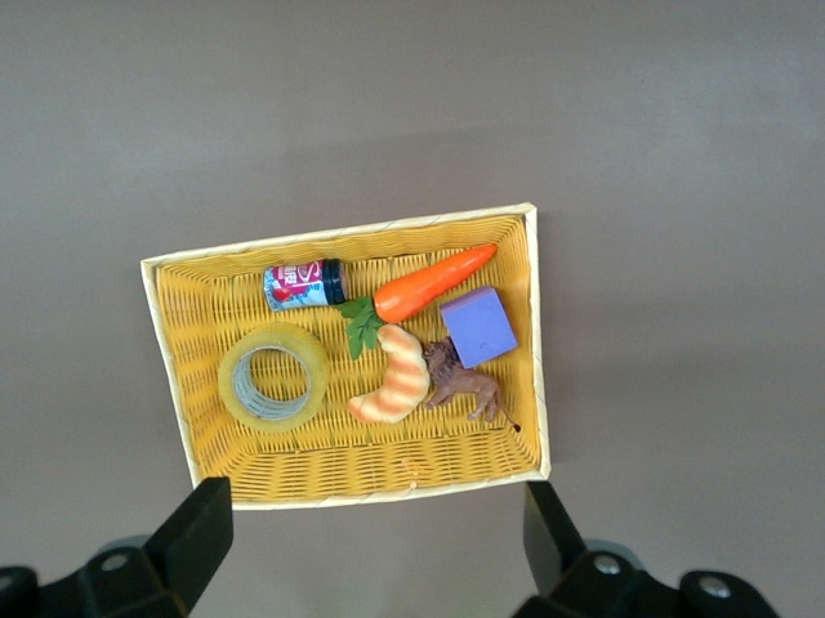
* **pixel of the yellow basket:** (175, 349)
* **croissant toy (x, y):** (395, 376)
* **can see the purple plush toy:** no
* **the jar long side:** 8.0 cm
